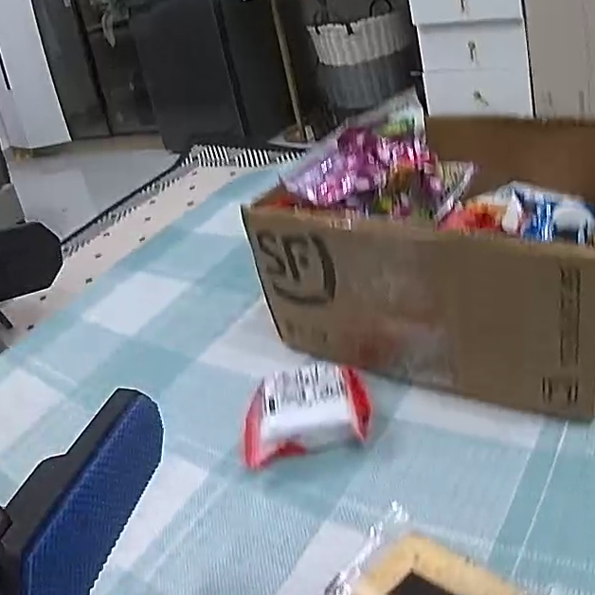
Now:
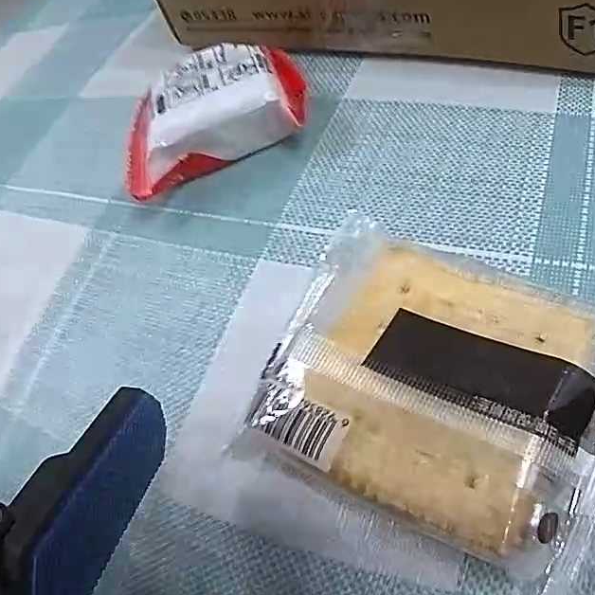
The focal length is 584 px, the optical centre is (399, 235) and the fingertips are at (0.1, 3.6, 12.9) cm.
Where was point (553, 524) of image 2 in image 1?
out of view
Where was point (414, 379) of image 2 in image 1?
out of view
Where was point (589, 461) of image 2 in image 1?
out of view
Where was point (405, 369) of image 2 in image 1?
out of view
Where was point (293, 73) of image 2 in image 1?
[362, 394]
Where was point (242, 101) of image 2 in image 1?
[327, 416]
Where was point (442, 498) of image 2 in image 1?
out of view
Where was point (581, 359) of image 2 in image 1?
out of view
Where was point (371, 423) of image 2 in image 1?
out of view
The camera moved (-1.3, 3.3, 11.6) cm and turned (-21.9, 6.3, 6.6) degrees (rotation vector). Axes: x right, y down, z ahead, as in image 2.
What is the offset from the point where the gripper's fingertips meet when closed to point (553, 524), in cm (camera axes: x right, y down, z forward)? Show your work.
Same point in image 1: out of view, so can't triangulate
Depth by eye ≈ 11.4 cm
Right of the camera ≈ 3.4 cm
Down from the camera ≈ 6.4 cm
Offset = (right, down, depth) − fingertips = (3.4, 6.4, 11.4) − (0.1, 3.6, 12.9) = (3.3, 2.8, -1.5) cm
Between the fingers? no
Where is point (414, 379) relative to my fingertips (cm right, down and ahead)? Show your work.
Same point in image 1: out of view, so can't triangulate
Depth by eye ≈ 13.0 cm
Right of the camera = (x − centre x) × depth / focal length = (414 − 399) × 13.0 / 584 = 0.3 cm
Down from the camera = (y − centre y) × depth / focal length = (379 − 235) × 13.0 / 584 = 3.2 cm
Offset = (right, down, depth) − fingertips = (0.3, 3.2, 13.0) − (0.1, 3.6, 12.9) = (0.2, -0.4, 0.1) cm
Between the fingers? yes
